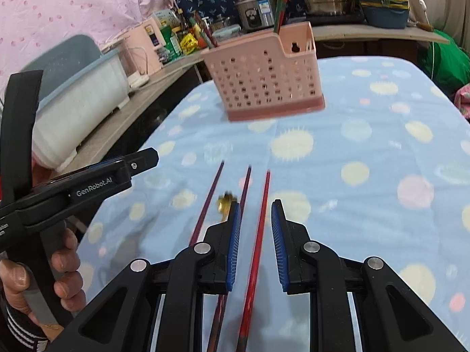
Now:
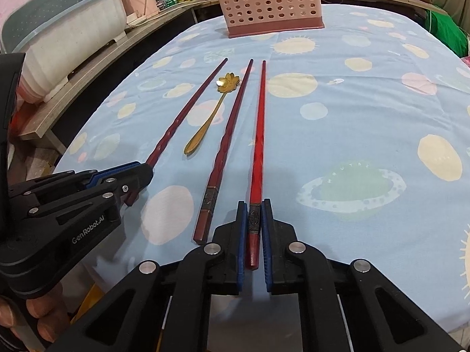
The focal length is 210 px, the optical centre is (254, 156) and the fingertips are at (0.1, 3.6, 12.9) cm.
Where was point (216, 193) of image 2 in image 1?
[220, 325]
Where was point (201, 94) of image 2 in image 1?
[204, 217]
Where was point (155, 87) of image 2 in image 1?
[161, 187]
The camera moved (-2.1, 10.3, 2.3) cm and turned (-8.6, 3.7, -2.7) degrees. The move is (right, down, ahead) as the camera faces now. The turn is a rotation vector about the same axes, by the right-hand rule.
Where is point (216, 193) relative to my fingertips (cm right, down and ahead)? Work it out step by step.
Same point in image 1: (220, 325)
Lens distortion: too large to triangulate
Depth by eye ≈ 14.1 cm
Right of the camera = (x − centre x) × depth ÷ focal length = (216 − 254) × 14.1 ÷ 210 = -2.6 cm
Down from the camera = (y − centre y) × depth ÷ focal length = (193 − 156) × 14.1 ÷ 210 = 2.5 cm
Offset = (right, down, depth) − fingertips = (-2.6, 2.5, 14.1) − (0.1, 3.6, 12.9) = (-2.7, -1.1, 1.2) cm
Is that point where the fingertips would close? maybe
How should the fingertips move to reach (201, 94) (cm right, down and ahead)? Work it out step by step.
Same point in image 1: (204, 217)
Lens distortion: small
With the camera's turn undone = (204, 217) rotated by (8.6, -3.7, 2.7) degrees = (189, 182)
Parallax in y = 182 − 94 = 88 px
Pixels from centre = 182 − 156 = 26 px
Depth = (focal length × move down − pixels from centre × move ahead) ÷ parallax = (210 × 10.3 − 26 × 2.3) ÷ 88 = (2163 − 59.8) ÷ 88 = 2103.2 ÷ 88 = 23.9 cm
Right of the camera ≈ -6.4 cm
Down from the camera ≈ -7.5 cm
Offset = (right, down, depth) − fingertips = (-6.4, -7.5, 23.9) − (0.1, 3.6, 12.9) = (-6.5, -11.1, 11.0) cm
Is that point where the fingertips would close? no
